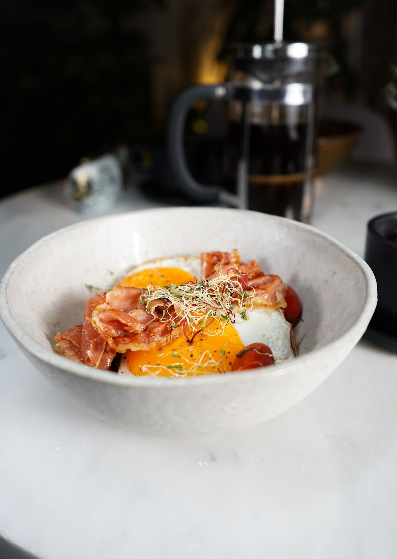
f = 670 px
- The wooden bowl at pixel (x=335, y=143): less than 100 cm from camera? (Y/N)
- Y
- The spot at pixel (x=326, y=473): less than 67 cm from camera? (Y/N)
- Y
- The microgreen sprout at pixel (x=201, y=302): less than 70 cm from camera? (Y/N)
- Y
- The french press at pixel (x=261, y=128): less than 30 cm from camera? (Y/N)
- N
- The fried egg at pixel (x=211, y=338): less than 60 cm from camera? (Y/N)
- Y
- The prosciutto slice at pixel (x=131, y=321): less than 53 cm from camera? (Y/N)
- Y
